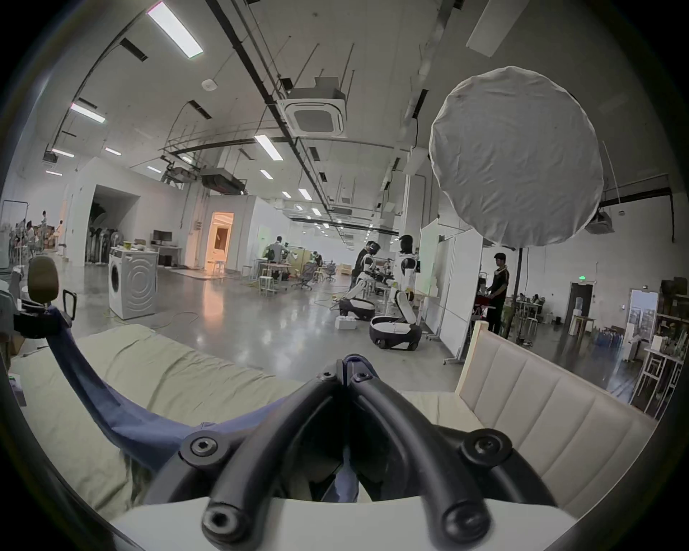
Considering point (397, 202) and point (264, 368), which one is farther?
point (397, 202)

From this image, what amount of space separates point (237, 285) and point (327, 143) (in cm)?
552.4

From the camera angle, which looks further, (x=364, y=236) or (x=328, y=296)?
(x=364, y=236)

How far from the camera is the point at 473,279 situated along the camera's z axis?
87.24 inches

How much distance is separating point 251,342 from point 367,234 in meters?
6.298

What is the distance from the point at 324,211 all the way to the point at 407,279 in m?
6.134

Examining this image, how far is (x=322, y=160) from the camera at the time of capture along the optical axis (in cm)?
715.4

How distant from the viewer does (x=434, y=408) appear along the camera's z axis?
0.708 metres

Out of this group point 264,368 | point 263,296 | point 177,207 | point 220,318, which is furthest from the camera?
point 177,207

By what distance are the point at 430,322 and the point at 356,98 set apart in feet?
18.235

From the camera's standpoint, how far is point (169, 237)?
5566mm

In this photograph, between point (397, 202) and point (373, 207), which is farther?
point (373, 207)

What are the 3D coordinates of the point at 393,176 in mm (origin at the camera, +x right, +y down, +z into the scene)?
(1787, -3618, 6747)

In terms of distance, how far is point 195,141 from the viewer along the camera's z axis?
5387 mm

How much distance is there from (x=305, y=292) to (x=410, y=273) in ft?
12.960

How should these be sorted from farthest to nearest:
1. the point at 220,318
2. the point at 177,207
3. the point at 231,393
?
the point at 177,207 → the point at 220,318 → the point at 231,393

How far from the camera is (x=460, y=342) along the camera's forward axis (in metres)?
2.253

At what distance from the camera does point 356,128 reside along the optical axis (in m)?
5.169

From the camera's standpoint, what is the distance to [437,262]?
3.800m

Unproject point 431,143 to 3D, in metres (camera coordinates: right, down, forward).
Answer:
(0.397, -0.602, 0.748)

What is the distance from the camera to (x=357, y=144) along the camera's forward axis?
593.5 centimetres

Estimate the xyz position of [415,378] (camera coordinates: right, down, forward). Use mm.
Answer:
(735, 1069, 1862)

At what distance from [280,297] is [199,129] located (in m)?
6.889
